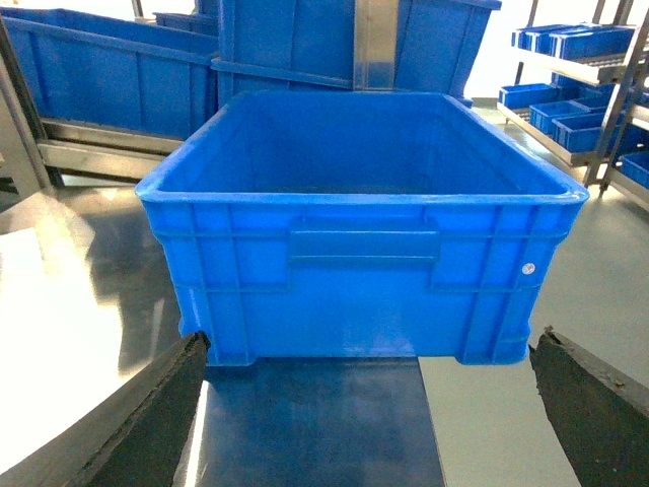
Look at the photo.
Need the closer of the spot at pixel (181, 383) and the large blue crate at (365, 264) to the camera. The spot at pixel (181, 383)
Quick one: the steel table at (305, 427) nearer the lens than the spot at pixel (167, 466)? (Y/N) N
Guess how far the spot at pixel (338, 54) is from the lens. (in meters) 0.702 m
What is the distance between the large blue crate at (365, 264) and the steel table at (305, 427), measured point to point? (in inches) 5.5 in
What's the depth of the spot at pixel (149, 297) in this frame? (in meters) 0.467 m
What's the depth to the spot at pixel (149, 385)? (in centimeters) 8.0 cm
